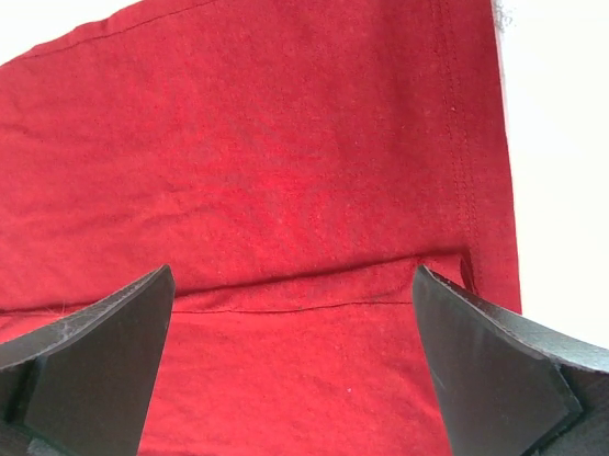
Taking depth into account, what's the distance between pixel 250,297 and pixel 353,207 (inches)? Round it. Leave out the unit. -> 3
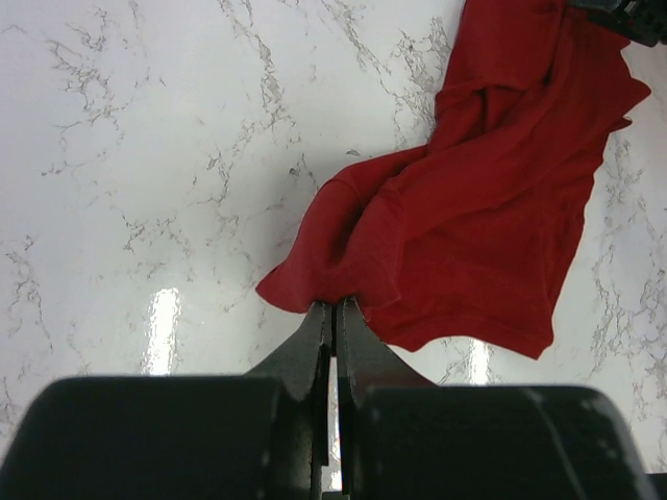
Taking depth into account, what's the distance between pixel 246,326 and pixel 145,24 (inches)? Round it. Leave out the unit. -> 11
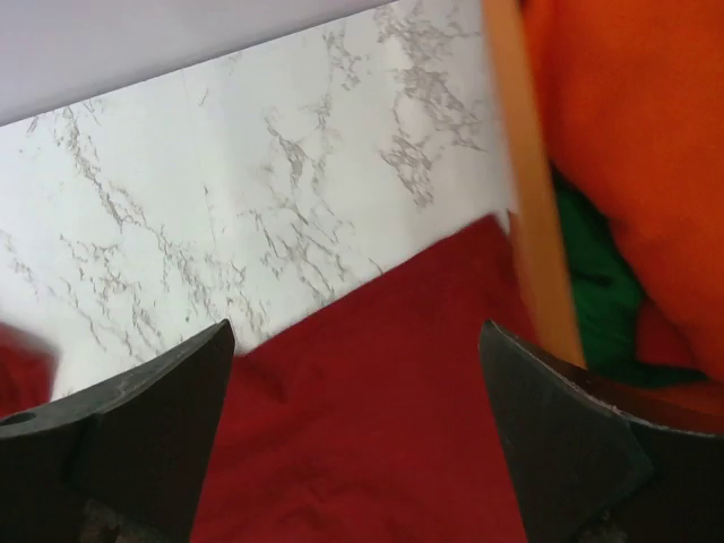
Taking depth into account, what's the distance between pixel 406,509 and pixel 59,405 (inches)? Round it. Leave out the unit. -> 11
